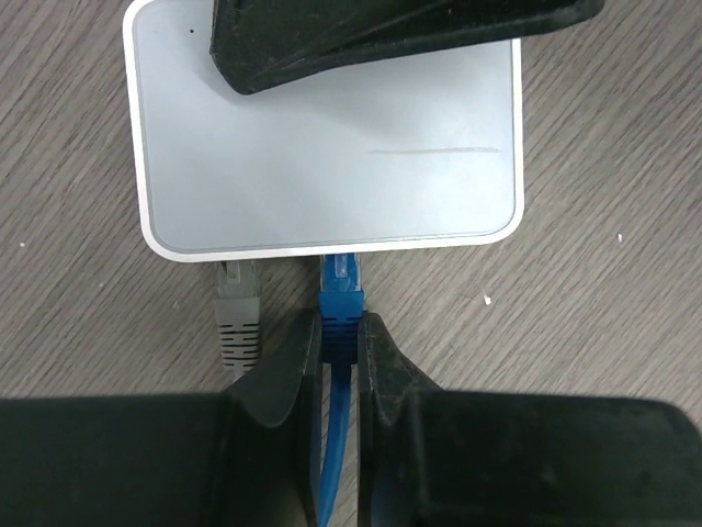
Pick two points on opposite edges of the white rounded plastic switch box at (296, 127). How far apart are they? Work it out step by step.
Physical span ≈ 10.2 cm
Opposite edges: (132, 132), (522, 121)
Span in the image = sqrt((522 - 132)^2 + (132 - 121)^2) = 390 px
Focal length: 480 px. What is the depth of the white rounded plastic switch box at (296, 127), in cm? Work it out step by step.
Distance from the camera = focal length * physical span / span in the image = 480 * 10.2 / 390 = 12.6 cm
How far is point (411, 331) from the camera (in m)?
0.155
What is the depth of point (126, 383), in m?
0.149
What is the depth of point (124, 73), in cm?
13.9
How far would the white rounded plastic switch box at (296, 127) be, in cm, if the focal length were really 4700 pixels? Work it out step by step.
Distance from the camera = focal length * physical span / span in the image = 4700 * 10.2 / 390 = 122.9 cm
